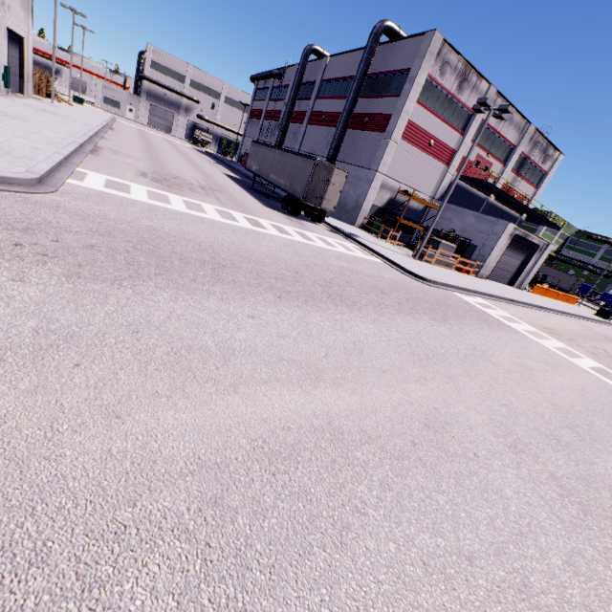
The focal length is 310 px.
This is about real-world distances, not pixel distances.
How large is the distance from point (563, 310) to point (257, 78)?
2105 inches

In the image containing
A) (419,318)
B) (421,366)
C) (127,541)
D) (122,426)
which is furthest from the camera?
(419,318)

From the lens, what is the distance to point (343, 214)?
29406mm

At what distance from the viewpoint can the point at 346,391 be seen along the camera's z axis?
4.95m

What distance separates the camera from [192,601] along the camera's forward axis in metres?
2.10

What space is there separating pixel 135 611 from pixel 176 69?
89024 mm

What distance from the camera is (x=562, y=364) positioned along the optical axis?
11352mm

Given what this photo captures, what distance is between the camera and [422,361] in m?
7.05

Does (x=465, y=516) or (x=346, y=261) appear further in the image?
(x=346, y=261)

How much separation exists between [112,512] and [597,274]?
102684mm

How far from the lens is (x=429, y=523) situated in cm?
331

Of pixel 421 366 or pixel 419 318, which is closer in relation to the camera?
pixel 421 366

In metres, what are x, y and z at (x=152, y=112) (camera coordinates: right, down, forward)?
(-34.76, -43.86, 69.31)

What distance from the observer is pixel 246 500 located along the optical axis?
284 cm

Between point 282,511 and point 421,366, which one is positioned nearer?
point 282,511

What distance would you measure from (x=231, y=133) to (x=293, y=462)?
89495 mm

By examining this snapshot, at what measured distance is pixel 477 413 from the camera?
5828 millimetres

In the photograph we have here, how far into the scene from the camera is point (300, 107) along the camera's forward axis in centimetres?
3897

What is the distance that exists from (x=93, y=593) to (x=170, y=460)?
103 centimetres

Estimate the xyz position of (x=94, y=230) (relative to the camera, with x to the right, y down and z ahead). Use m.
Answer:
(-4.90, -1.74, 7.08)

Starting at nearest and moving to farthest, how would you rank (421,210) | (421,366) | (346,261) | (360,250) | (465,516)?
(465,516) < (421,366) < (346,261) < (360,250) < (421,210)

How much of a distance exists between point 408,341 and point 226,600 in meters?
6.66

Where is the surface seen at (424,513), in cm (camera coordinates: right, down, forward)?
(131, 230, 340)
